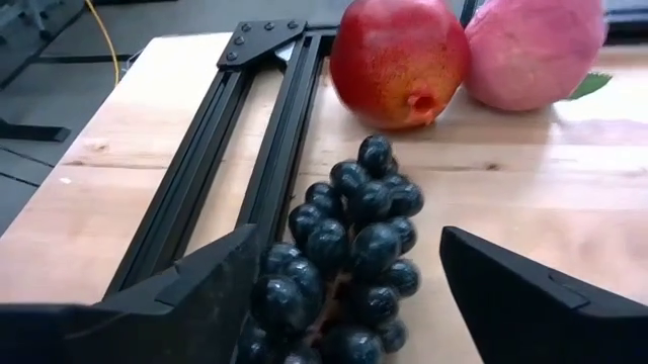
Pick the one farther from the gripper's fingertips: the red fruit seen at <399, 61> or the pink fruit seen at <532, 51>?
pink fruit
Look at the berries. Is the pink fruit seen at <532, 51> farther from the camera than that, or closer?
farther
Measured from the red fruit seen at <399, 61>, is the berries up or down in the camera frame?
down
